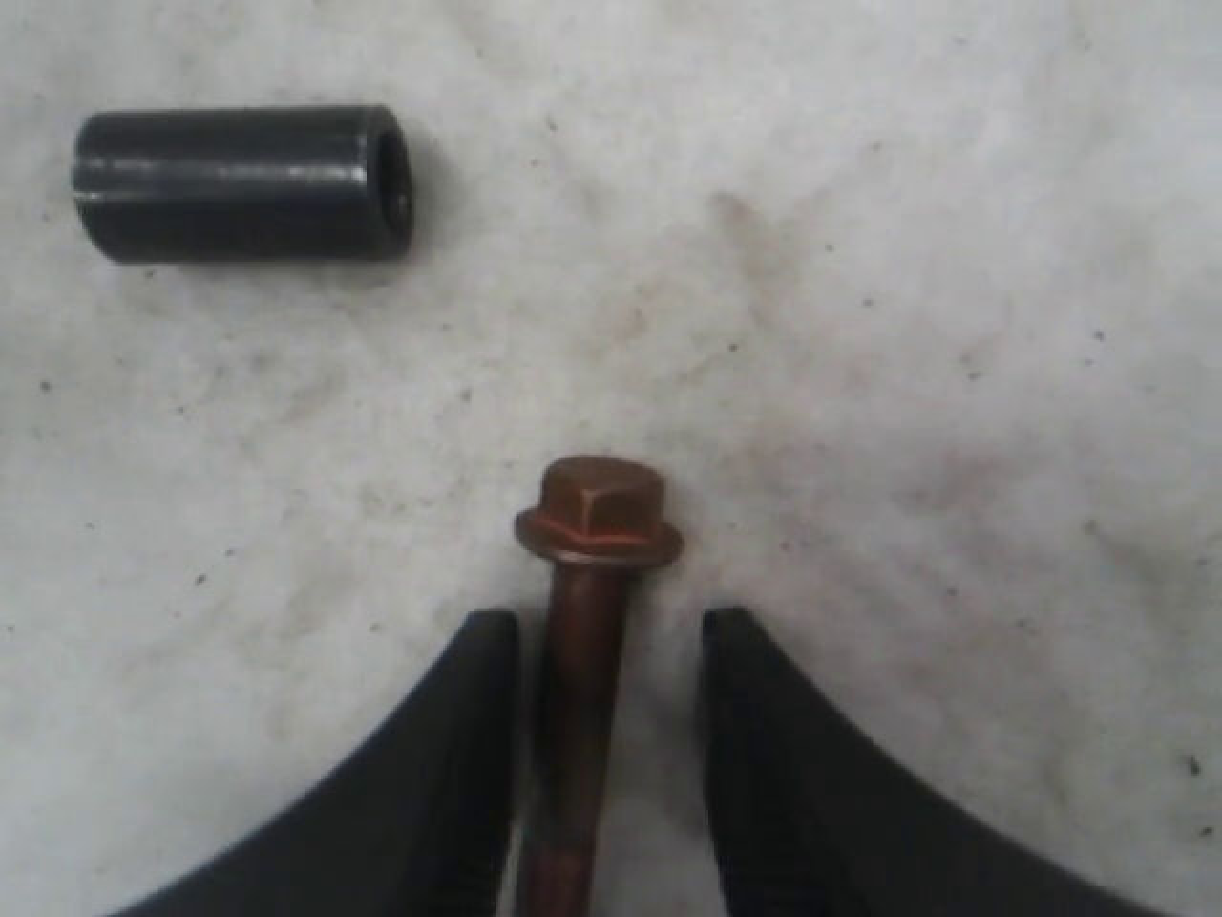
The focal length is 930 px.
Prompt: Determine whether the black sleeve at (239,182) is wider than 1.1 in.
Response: nope

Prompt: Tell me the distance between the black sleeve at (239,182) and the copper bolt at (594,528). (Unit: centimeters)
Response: 5.5 cm

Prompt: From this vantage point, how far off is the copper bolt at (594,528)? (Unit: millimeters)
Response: 105 mm

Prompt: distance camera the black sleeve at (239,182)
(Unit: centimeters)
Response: 10.4 cm

